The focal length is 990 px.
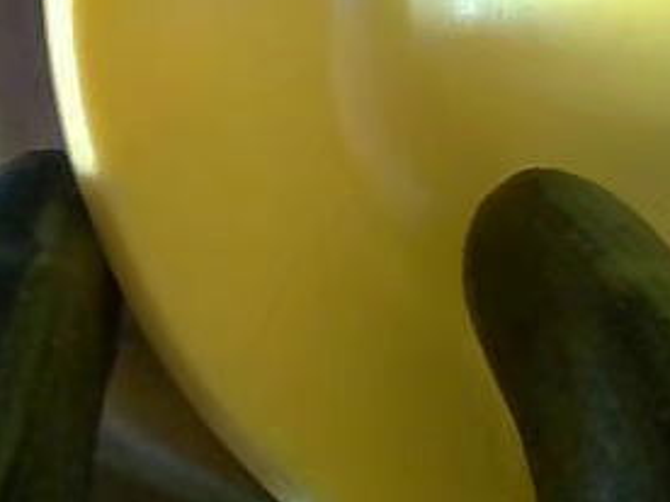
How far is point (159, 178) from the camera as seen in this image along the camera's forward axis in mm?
86

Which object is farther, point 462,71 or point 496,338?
point 462,71

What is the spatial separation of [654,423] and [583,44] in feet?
0.213

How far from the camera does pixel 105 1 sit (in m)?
0.083

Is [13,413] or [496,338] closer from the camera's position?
[13,413]

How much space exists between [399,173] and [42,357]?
0.057 m

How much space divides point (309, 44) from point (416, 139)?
0.017m

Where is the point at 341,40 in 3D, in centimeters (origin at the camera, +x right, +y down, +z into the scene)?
(0.1, -2.5, 11.5)

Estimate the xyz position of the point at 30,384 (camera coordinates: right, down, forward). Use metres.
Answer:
(-0.021, 0.009, 0.066)

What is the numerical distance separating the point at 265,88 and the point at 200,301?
0.101 ft

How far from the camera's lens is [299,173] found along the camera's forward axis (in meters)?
0.105

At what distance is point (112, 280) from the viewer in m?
0.081

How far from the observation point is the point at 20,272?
0.237 ft

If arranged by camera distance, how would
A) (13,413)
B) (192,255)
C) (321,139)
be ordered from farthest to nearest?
(321,139) > (192,255) > (13,413)

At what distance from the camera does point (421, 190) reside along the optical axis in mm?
115

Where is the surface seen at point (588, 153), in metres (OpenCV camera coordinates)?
(0.030, -0.012, 0.120)

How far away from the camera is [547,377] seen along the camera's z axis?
8.1 centimetres

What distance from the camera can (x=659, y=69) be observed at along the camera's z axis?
122 millimetres

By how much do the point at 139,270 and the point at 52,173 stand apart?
1.3 cm

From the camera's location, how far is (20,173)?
85 millimetres

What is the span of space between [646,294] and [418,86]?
0.165 feet

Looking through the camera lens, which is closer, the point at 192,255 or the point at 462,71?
the point at 192,255

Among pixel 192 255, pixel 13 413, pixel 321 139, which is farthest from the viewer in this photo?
pixel 321 139
